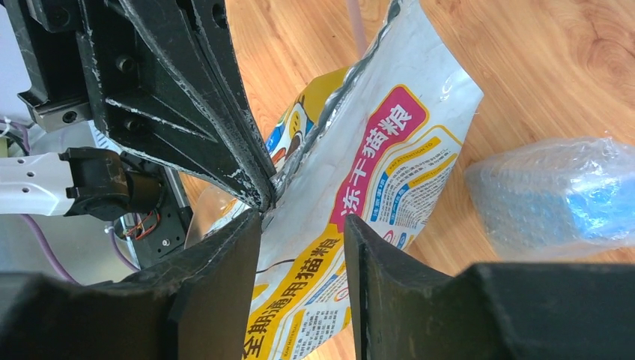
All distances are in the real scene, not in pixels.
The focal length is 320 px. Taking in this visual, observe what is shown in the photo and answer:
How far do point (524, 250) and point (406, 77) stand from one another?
0.609 feet

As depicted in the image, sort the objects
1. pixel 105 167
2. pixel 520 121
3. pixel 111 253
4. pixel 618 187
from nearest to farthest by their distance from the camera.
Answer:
pixel 618 187 → pixel 520 121 → pixel 105 167 → pixel 111 253

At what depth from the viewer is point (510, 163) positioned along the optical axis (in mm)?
251

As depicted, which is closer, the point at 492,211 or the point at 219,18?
the point at 219,18

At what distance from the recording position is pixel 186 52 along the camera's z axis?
0.117 m

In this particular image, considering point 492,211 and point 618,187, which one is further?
point 492,211

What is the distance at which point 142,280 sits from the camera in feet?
0.241

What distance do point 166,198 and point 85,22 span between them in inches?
16.96

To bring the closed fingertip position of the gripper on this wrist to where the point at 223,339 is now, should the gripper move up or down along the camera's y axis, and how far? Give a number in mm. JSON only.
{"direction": "down", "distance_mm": 30}

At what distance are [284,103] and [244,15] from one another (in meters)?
0.173

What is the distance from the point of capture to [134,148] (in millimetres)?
149

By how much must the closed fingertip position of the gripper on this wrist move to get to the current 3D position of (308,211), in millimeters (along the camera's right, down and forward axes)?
(3, -1, 15)

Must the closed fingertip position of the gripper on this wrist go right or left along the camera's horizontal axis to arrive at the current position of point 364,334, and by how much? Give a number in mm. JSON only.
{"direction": "right", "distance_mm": 21}

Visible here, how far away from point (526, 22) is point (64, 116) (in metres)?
0.455

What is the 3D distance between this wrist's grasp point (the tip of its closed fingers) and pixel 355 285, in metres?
0.044

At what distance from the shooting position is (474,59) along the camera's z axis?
0.387 meters

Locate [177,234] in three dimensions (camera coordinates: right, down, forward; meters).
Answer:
(-0.210, 0.086, 0.493)

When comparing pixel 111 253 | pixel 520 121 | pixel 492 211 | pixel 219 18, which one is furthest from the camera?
pixel 111 253

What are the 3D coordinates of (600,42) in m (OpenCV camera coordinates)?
(0.311, -0.147, 0.346)

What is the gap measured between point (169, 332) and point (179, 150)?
0.106 meters

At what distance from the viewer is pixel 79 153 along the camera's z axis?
395 millimetres

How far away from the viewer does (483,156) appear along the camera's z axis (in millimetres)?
372

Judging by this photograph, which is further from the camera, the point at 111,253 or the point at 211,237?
the point at 111,253

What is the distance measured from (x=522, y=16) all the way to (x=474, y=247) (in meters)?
0.276

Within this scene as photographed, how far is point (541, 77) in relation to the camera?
0.360 meters

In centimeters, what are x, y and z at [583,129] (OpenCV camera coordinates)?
(29.0, -5.2, 34.2)

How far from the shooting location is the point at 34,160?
1.180 ft
